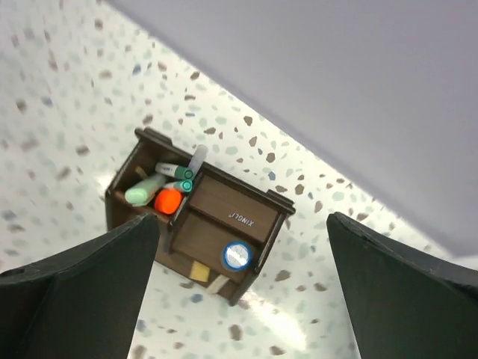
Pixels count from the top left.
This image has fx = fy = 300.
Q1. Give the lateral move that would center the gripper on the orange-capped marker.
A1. left: 8 cm

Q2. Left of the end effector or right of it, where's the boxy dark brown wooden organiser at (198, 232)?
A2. left

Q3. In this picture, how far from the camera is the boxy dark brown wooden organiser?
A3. 35 cm

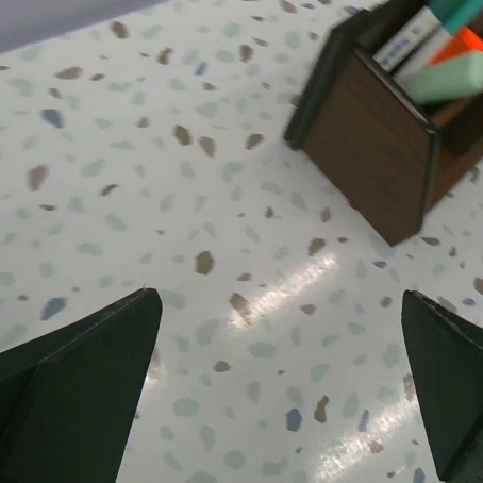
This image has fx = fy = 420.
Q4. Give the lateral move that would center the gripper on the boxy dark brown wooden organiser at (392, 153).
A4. right: 7 cm

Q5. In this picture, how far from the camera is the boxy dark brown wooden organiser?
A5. 27 cm

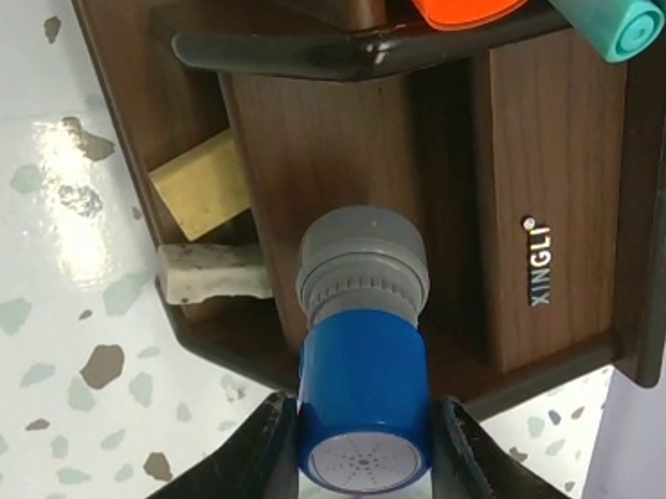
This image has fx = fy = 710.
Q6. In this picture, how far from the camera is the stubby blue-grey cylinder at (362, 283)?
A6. 15 cm

